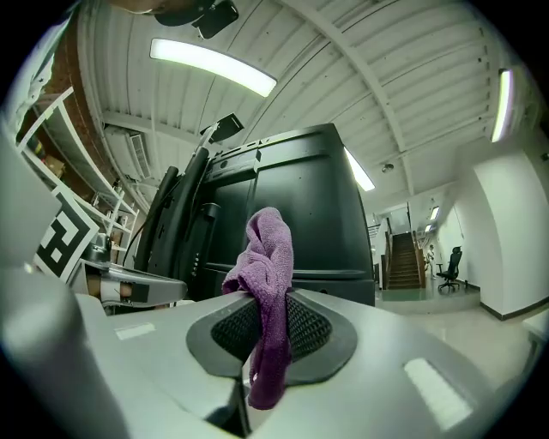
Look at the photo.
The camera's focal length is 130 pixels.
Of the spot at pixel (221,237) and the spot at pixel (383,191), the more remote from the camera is the spot at pixel (383,191).
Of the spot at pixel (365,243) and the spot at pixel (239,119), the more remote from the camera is the spot at pixel (239,119).
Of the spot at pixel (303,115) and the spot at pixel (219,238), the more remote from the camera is the spot at pixel (303,115).
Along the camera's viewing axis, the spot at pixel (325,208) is 0.278m out.
